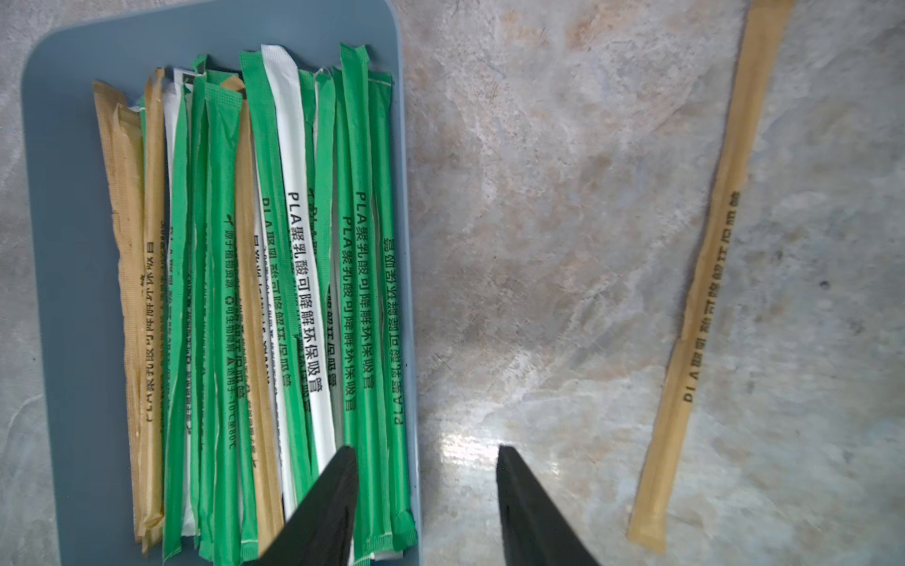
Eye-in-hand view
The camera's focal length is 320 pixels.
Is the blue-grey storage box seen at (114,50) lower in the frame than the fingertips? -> no
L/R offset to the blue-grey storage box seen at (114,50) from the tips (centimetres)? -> left by 16.5 cm
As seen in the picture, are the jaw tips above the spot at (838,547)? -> yes
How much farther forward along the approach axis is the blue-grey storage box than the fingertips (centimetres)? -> about 12.7 cm
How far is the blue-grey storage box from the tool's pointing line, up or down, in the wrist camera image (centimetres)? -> up by 11.5 cm
